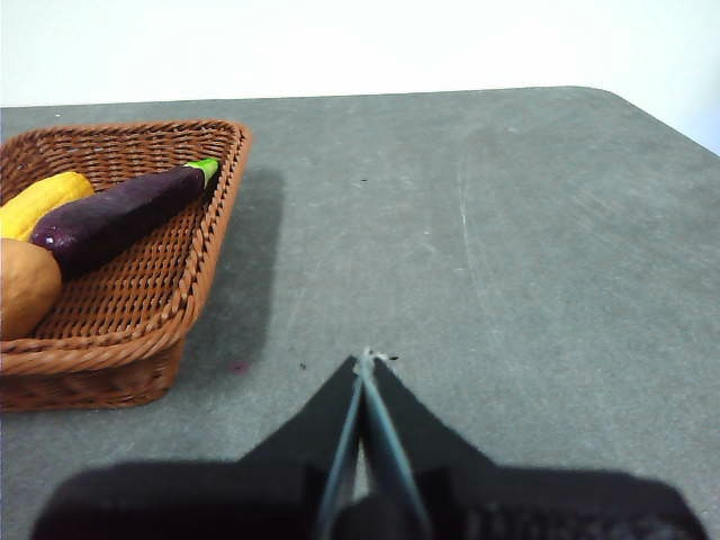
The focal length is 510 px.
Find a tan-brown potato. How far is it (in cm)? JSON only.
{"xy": [23, 287], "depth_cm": 26.0}
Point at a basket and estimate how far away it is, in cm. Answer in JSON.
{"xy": [170, 305], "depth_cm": 23.4}
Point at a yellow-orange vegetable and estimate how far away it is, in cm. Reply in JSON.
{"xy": [39, 203], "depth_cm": 34.4}
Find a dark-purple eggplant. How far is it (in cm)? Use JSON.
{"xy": [118, 219], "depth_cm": 33.7}
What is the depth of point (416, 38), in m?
0.681
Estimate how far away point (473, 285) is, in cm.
35.2
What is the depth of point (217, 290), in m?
0.346
